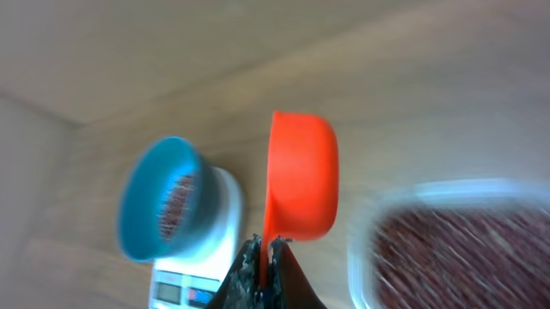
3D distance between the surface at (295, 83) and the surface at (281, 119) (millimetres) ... 342
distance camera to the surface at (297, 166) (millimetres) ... 102
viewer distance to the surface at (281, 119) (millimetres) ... 114
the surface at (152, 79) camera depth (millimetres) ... 627
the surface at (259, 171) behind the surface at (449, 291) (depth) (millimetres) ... 209
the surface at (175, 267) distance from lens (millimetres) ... 409
